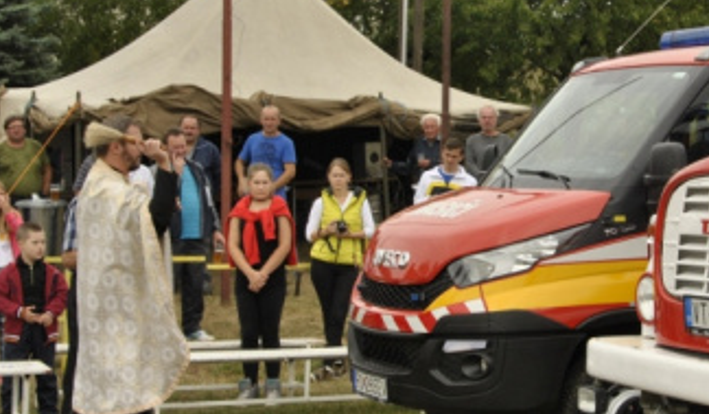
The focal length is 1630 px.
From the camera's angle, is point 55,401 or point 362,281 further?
point 55,401

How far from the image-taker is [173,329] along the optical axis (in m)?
8.61

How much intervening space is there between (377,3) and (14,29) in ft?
36.7

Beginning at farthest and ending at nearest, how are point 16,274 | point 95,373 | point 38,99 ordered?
point 38,99 > point 16,274 > point 95,373

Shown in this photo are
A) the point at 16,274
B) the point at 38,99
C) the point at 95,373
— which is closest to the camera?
the point at 95,373

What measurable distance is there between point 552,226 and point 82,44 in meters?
36.8

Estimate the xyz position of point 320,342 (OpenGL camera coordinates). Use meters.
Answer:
(-0.26, -1.07, -12.92)

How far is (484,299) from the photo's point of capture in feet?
28.3

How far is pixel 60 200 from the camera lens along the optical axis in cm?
2066

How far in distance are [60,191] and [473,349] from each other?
44.0 feet

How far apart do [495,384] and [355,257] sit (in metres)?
3.87

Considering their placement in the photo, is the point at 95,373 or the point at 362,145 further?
the point at 362,145

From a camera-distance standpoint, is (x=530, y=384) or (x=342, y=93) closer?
(x=530, y=384)

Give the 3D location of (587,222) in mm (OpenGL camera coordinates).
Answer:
(1254, -84, -8719)

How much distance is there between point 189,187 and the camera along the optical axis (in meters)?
16.0

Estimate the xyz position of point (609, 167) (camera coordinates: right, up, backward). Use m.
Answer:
(1.41, 0.22, -8.95)

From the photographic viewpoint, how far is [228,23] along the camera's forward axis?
19.0 meters

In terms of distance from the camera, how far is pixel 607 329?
28.7 feet

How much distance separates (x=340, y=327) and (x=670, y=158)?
4.91m

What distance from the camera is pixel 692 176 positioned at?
6.25 meters

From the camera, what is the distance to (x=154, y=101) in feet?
68.7

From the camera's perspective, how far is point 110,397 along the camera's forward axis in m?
8.44

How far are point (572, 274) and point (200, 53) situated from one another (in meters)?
14.4
